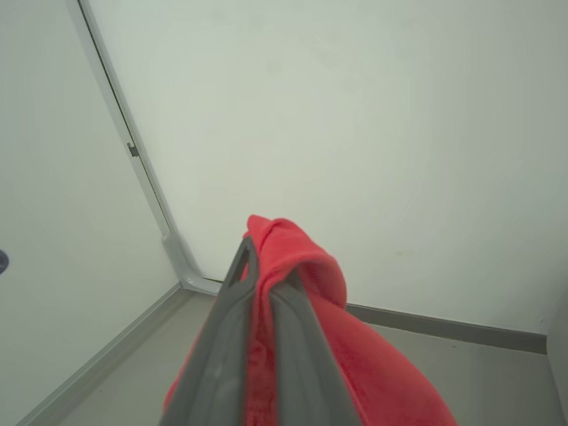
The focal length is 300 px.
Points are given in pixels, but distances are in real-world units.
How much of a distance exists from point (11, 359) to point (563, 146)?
1023 mm

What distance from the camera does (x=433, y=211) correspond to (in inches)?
20.55

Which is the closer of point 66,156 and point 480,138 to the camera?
point 480,138

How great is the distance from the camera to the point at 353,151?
0.538 meters

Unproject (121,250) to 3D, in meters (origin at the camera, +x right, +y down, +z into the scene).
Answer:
(-0.426, 0.097, 0.747)

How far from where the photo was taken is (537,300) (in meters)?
0.506

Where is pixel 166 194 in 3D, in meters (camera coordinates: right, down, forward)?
(-0.336, -0.055, 0.834)

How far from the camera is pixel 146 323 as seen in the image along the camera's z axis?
79.9cm

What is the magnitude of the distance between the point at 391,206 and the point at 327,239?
0.159m

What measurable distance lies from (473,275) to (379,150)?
29.3 centimetres

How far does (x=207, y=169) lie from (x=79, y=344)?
1.718 ft

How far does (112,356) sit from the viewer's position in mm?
714

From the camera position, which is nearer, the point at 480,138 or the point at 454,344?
the point at 480,138

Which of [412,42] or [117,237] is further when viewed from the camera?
[117,237]

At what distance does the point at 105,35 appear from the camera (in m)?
0.668

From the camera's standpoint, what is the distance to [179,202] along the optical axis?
824 millimetres

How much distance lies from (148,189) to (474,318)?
2.782 ft

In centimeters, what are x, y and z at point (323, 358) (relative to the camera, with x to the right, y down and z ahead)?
(0.8, 3.1, 6.0)

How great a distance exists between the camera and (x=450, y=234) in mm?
526

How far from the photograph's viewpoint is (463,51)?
407mm

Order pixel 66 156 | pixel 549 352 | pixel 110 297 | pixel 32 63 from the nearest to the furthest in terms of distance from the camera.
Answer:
pixel 549 352 → pixel 32 63 → pixel 66 156 → pixel 110 297

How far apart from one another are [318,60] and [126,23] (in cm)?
43.4

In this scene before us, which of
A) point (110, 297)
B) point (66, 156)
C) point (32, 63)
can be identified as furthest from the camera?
point (110, 297)
